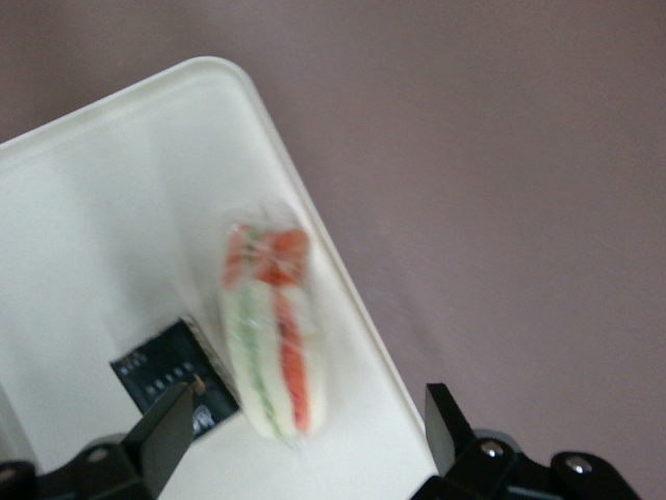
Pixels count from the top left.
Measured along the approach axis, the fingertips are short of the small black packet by 0.100 m.
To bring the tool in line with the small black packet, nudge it left.
